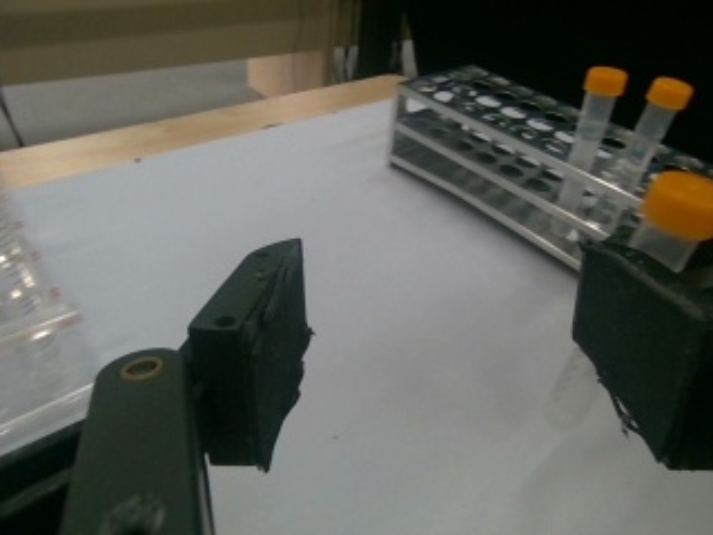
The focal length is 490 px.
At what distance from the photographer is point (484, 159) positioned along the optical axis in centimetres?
36.7

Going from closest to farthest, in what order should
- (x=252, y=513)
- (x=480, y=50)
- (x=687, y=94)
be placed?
(x=252, y=513)
(x=687, y=94)
(x=480, y=50)

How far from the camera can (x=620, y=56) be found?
0.955 meters

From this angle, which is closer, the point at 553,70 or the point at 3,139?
the point at 553,70

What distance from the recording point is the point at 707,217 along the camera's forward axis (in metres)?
0.124

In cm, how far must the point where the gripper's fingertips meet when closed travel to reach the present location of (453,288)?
20.2

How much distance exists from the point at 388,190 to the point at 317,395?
0.204 metres

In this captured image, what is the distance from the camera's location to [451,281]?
0.312 metres

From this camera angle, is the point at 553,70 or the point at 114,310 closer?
the point at 114,310

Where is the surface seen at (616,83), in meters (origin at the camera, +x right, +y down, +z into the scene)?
(0.147, -0.104, 0.262)

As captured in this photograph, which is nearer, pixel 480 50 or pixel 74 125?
pixel 480 50

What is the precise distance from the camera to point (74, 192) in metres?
0.348

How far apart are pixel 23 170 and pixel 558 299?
41.6cm

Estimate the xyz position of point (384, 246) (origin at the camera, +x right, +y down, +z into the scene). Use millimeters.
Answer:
(20, -15, 335)

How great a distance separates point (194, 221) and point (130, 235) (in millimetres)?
40

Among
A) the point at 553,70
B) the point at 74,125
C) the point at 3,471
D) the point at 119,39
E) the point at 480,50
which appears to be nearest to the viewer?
the point at 3,471

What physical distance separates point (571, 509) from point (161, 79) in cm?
247.7

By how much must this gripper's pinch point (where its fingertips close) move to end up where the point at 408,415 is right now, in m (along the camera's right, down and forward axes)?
(0.008, 0.070, 0.122)

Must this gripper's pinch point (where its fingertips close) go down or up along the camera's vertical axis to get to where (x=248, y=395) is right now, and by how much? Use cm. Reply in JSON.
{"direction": "down", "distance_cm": 1.7}

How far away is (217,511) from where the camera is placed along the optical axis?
0.193m

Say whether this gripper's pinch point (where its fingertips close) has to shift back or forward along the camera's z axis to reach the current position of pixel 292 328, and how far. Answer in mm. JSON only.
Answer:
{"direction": "back", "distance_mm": 18}

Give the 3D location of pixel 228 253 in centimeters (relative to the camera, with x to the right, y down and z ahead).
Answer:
(-8.1, -0.9, 31.4)

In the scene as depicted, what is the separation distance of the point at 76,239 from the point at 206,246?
0.077 m

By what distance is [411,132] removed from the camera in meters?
0.386

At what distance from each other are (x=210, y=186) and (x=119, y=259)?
9.8 centimetres

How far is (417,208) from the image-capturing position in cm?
37.5

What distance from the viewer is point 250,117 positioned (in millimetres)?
518
